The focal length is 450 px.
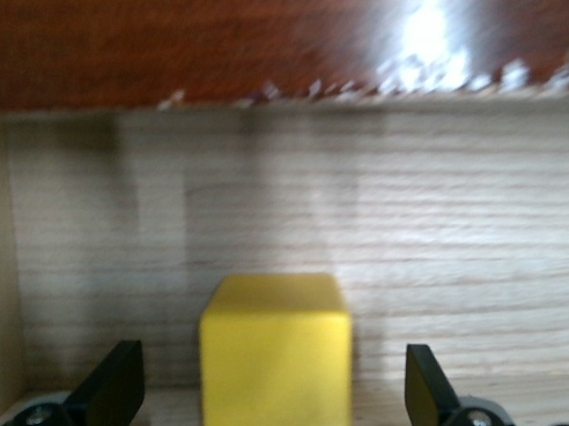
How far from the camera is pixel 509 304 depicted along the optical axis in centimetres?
19.6

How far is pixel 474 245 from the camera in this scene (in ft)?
0.633

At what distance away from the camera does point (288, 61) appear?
10.3 centimetres

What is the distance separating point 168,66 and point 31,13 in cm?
3.4

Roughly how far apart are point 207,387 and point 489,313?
0.410 feet

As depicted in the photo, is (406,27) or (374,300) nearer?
(406,27)

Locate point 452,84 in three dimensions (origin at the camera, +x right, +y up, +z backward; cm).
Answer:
(4.0, 3.0, -10.2)

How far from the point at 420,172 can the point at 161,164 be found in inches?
4.34

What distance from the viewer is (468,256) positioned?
0.194 meters

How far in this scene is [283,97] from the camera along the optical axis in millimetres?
104

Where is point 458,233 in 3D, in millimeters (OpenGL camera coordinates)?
(76, -9, -193)

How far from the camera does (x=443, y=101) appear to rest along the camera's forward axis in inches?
7.28

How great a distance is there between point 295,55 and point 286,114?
84 millimetres

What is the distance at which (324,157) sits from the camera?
18.9cm

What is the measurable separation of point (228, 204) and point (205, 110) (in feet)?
0.134

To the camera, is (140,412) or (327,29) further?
(140,412)

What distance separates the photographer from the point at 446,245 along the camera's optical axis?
193 millimetres

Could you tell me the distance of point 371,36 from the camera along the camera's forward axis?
0.333ft

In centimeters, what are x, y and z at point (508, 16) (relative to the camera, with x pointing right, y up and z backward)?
(5.2, 4.6, -10.0)

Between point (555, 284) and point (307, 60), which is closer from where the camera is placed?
point (307, 60)

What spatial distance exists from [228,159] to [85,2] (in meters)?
0.093
